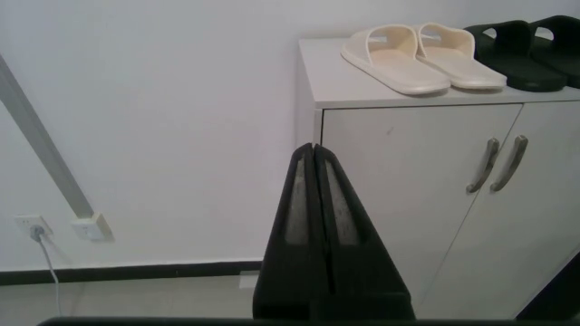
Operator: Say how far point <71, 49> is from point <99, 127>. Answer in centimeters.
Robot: Around 14.2 cm
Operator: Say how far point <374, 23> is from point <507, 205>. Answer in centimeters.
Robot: Around 34.4 cm
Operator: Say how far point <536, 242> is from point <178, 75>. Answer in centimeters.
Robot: Around 65.7 cm
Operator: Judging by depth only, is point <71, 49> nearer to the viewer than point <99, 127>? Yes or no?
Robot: Yes
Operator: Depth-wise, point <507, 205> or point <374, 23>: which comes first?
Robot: Point <507, 205>
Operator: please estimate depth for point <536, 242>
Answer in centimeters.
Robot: Around 46.3 cm
